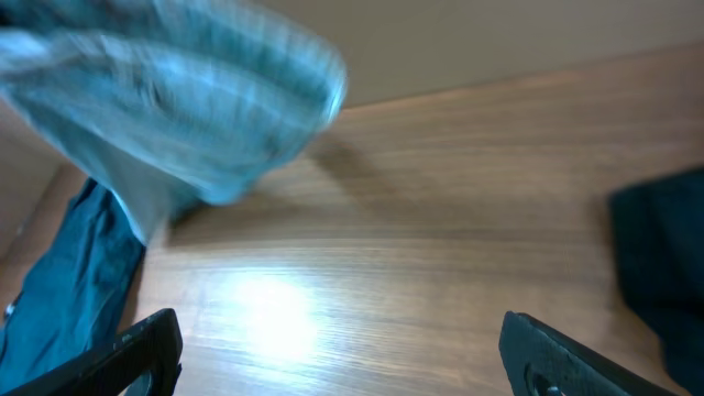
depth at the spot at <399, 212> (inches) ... 18
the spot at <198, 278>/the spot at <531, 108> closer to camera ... spot at <531, 108>
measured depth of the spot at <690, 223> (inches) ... 10
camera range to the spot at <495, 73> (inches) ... 19
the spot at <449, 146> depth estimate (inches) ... 19
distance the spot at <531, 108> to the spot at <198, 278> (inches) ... 21
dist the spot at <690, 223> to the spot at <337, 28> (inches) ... 16
